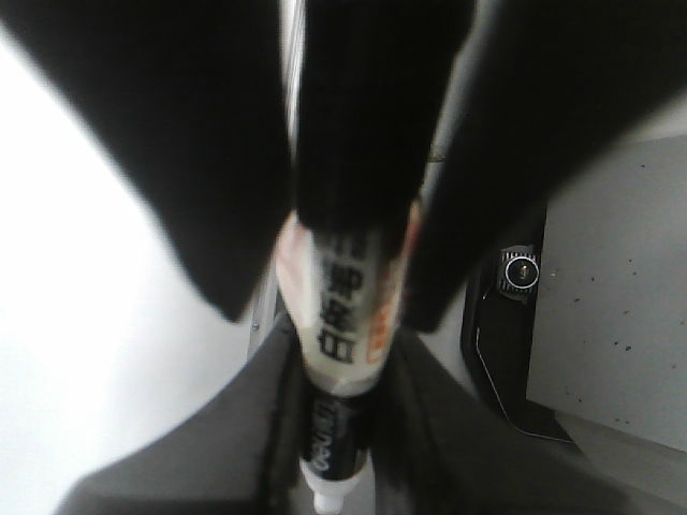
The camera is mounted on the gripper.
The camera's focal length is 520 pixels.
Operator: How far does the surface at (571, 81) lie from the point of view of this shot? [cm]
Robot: around 6 cm
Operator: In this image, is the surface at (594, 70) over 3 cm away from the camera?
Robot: yes
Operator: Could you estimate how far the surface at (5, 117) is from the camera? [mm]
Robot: around 262 mm
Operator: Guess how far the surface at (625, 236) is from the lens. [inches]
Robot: around 24 in
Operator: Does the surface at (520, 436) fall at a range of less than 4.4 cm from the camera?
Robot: no
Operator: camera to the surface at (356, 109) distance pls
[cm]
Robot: around 7 cm
